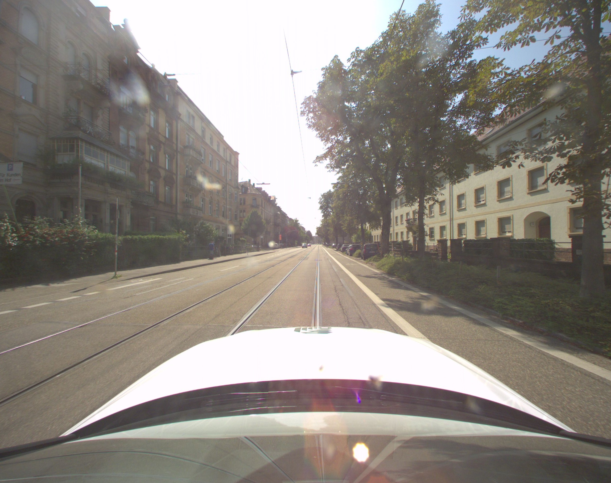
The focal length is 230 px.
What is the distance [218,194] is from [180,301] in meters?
36.6

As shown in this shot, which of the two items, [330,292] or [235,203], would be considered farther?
[235,203]

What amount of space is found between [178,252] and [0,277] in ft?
32.6

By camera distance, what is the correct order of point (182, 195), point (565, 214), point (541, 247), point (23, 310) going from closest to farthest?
1. point (23, 310)
2. point (541, 247)
3. point (565, 214)
4. point (182, 195)

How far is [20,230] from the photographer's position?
8.76 metres

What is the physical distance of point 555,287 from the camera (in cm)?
522

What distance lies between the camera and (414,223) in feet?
116

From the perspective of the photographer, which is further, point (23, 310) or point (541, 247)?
point (541, 247)

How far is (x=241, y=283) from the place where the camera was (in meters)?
9.23

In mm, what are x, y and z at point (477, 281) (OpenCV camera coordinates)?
(4639, 1122, 6320)

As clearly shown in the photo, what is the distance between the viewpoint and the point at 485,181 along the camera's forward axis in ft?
66.6

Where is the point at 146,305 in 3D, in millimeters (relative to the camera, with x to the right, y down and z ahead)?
(-4123, 1631, 5793)

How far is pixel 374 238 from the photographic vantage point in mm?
61672

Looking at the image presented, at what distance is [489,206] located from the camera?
1991cm

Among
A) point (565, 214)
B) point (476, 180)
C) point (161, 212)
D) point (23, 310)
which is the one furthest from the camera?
point (161, 212)

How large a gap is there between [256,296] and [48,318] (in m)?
4.39

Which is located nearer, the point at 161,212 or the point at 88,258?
the point at 88,258

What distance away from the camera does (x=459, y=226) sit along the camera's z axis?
79.7 ft

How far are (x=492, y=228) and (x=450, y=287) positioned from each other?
1720cm

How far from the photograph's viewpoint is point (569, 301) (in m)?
4.14

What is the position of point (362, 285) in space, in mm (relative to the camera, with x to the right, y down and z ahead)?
(1904, 1638, 8309)

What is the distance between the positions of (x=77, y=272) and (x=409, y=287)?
14481 mm

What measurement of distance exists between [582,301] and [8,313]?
11754 mm
